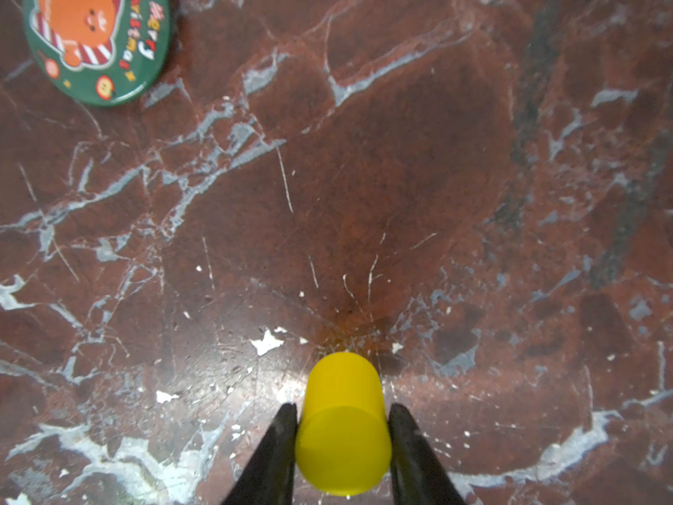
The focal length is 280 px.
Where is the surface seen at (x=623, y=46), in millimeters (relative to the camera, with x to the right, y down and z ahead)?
(95, -64, 94)

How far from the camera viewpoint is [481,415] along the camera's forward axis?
0.117 meters

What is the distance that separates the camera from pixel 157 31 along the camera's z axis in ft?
0.296

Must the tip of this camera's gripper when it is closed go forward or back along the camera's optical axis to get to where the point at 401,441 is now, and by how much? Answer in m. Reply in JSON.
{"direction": "back", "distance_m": 0.019}

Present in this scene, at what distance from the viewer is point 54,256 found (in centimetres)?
11.2

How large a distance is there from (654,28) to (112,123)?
0.186 metres

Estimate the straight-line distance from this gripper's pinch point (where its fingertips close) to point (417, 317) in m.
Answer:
0.045

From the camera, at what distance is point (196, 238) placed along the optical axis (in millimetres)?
109

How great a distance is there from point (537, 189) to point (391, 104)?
6.0 cm

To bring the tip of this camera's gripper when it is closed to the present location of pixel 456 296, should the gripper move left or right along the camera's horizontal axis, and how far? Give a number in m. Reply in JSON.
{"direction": "right", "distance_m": 0.046}

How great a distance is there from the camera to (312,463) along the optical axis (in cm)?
8.2

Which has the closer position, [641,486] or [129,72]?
[129,72]

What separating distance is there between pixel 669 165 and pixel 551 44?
58mm

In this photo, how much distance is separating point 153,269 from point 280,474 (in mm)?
85

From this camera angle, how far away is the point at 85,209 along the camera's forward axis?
10.8 centimetres

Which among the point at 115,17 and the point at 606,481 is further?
the point at 606,481

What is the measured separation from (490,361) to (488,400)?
1.6cm

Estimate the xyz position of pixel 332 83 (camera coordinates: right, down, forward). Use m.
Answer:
(-0.002, -0.055, 0.099)

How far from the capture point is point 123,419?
0.122m

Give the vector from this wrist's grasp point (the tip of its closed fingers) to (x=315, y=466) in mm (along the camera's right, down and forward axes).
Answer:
(-6, 6, -12)

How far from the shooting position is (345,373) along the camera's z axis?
0.307ft

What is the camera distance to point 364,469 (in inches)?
3.20

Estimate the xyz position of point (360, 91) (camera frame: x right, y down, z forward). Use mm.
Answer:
(8, -52, 99)

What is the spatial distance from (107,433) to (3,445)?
49 mm
